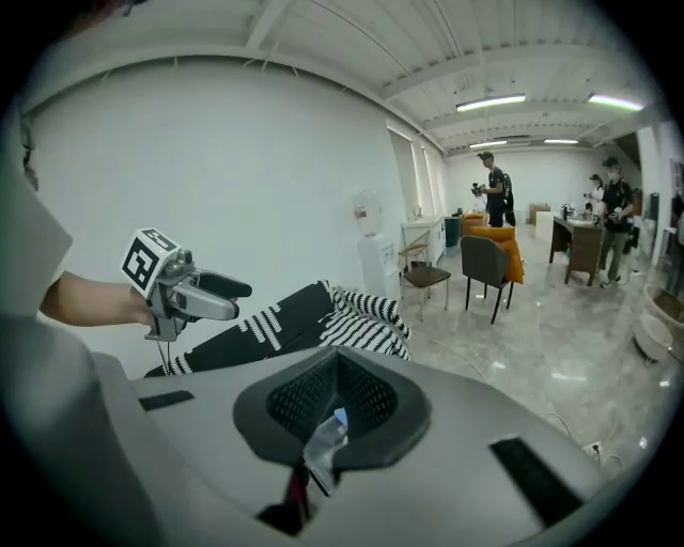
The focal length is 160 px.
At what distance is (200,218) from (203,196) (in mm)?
147

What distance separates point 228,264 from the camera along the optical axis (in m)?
0.954

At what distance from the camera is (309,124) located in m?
1.232

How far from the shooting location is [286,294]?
1.261 metres

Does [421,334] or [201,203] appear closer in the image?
[201,203]

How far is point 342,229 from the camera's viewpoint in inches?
63.52

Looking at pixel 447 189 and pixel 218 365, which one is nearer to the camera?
pixel 218 365

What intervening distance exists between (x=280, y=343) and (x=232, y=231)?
2.799 feet

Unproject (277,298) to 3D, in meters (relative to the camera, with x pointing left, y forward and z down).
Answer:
(0.462, 1.205, 0.215)

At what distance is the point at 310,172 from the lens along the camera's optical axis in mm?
1309

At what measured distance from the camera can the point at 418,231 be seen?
7.679 ft

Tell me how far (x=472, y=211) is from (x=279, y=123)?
5.441m

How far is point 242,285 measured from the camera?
28.0cm

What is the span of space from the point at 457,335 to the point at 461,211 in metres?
4.427

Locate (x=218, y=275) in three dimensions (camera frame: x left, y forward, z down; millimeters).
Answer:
(219, 262, 8)

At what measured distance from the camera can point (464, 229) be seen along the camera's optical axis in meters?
3.736

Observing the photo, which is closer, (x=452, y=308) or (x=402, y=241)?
(x=452, y=308)

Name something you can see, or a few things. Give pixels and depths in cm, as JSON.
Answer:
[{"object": "plain white wall", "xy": [215, 183], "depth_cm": 83.7}]
